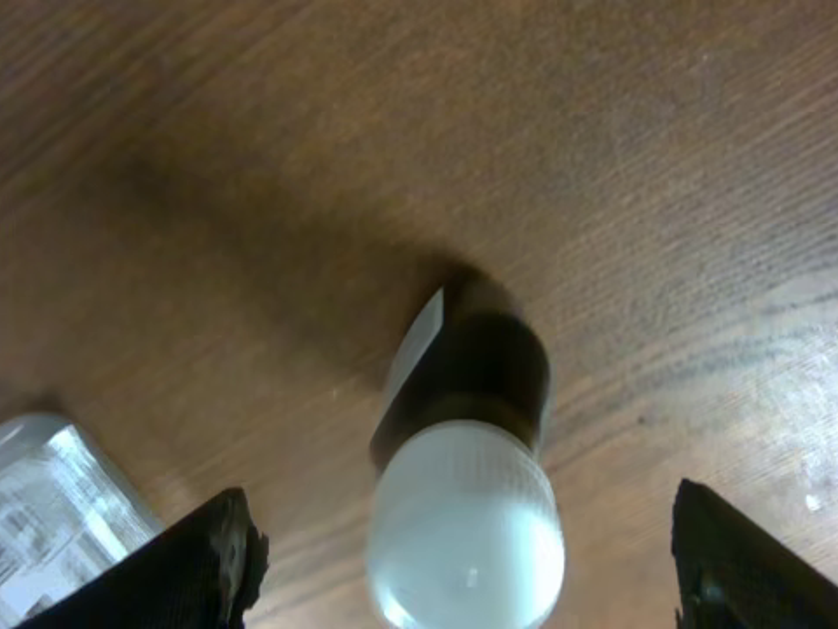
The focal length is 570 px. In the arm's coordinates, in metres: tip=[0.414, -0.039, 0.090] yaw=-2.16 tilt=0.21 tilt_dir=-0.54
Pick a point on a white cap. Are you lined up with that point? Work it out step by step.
White cap: at (467, 547)
Where the gripper would land: (438, 520)
Error right in the picture ≈ 0.004 m
Error up in the picture ≈ 0.004 m
Picture right, in the arm's axes = (cos(yaw), sin(yaw)) = (cos(-2.16), sin(-2.16)) = (-0.556, -0.831)
Picture up, in the arm's axes = (-sin(yaw), cos(yaw)) = (0.831, -0.556)
Move = error right × picture right + error up × picture up = 0.004 × (-0.556, -0.831) + 0.004 × (0.831, -0.556) = (0.001, -0.006) m
New position = tip + move = (0.414, -0.039) + (0.001, -0.006) = (0.415, -0.045) m
Distance to move = √(0.001² + (-0.006)²) = 0.006 m
Lined up (within 0.02 m)? 0.006 < 0.02, so yes
